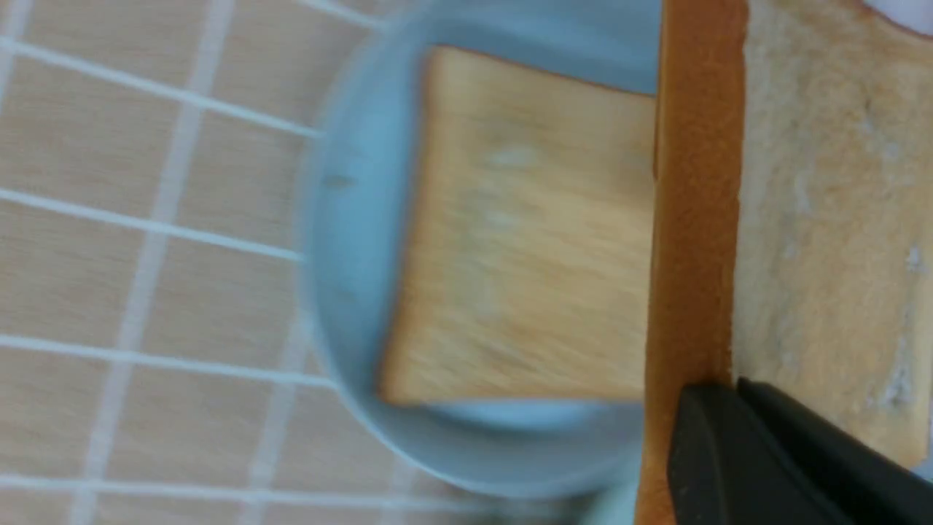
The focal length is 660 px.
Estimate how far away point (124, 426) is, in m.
0.193
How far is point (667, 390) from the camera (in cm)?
10.6
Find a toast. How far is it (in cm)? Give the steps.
Location: (522, 303)
Opposite edges: (509, 397), (555, 74)
Apparent span = sqrt((555 - 509)**2 + (397 - 74)**2) = 326 px
True span ~ 10.8 cm
Depth = focal length * true span / apparent span = 660 * 10.8 / 326 = 21.9 cm
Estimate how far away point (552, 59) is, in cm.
22.8
